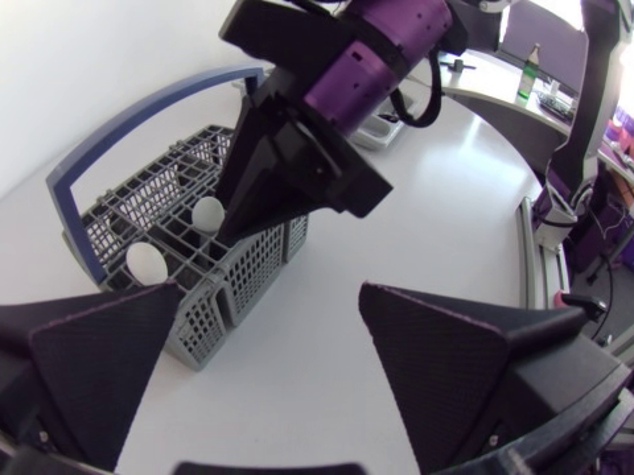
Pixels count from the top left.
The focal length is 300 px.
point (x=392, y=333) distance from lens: 88mm
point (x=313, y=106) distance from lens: 141mm
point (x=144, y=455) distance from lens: 185mm
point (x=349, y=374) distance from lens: 273mm
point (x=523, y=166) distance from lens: 593mm
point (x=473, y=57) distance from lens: 1485mm
